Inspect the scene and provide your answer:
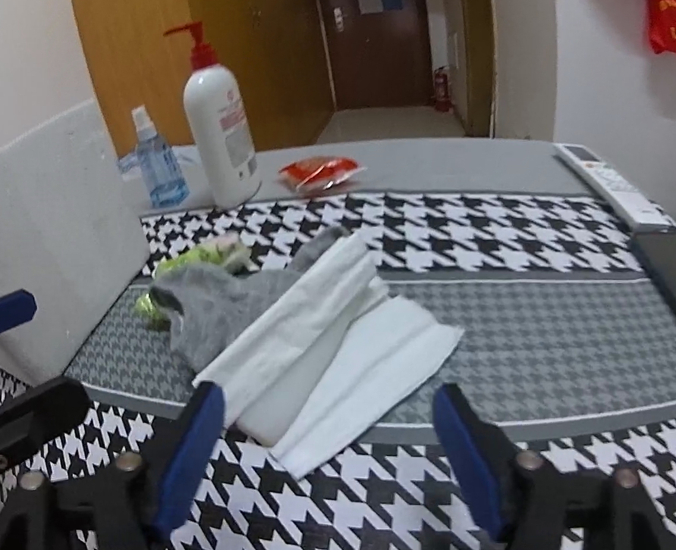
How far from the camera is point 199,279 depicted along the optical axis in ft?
0.692

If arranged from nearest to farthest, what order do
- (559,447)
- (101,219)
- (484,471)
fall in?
1. (484,471)
2. (559,447)
3. (101,219)

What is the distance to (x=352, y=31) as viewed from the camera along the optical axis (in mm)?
3060

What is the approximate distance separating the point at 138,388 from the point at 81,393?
0.386ft

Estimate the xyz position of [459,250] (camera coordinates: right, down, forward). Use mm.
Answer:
(90, -19, 259)

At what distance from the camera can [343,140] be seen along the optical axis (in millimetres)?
2792

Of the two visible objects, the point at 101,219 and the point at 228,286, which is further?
the point at 101,219

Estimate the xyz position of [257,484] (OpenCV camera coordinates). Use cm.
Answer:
(-3.7, 9.5, 14.4)

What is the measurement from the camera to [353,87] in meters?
3.441

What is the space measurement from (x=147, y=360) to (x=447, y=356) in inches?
7.42

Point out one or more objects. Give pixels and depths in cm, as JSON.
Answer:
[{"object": "cloth", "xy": [321, 358], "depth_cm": 18.8}]

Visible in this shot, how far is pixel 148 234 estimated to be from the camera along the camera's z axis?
360 millimetres

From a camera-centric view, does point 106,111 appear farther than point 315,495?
Yes

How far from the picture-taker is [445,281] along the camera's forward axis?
234 mm

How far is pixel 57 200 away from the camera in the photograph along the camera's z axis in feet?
0.665

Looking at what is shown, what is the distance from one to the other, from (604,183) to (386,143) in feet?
0.902

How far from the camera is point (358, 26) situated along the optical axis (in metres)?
3.013

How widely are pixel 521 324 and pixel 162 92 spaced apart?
1.562 m
